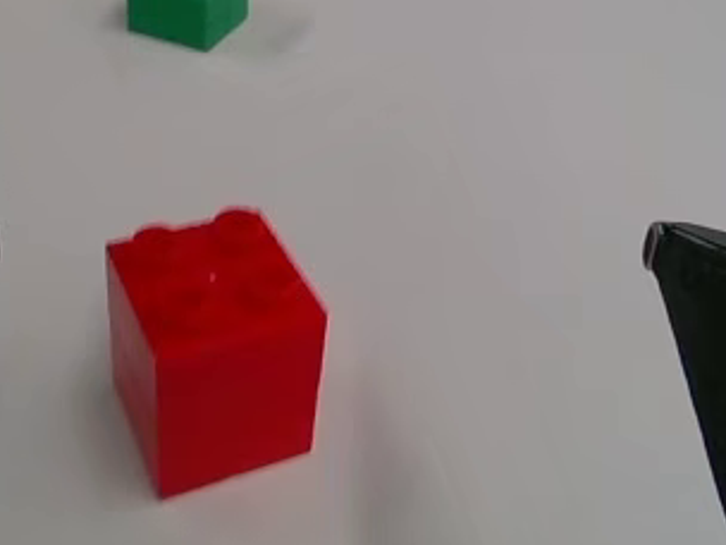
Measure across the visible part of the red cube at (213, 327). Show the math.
Real span ~ 4.6 cm
Edge pixels: (181, 228), (259, 467)
Apparent span = sqrt((259 - 181)**2 + (467 - 228)**2) = 251 px
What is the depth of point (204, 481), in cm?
17.1
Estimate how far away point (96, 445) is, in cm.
18.0
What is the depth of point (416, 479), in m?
0.177
